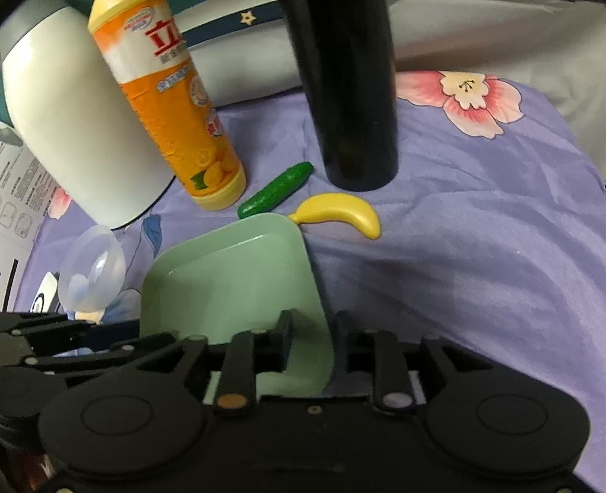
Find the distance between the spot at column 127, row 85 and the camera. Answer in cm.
13.1 centimetres
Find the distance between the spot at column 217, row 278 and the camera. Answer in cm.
20.4 centimetres
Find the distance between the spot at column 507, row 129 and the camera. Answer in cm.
23.4 centimetres
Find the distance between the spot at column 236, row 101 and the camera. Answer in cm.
31.0 centimetres
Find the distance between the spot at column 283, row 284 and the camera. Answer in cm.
18.9 centimetres
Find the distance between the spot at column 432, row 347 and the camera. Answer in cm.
8.0 centimetres
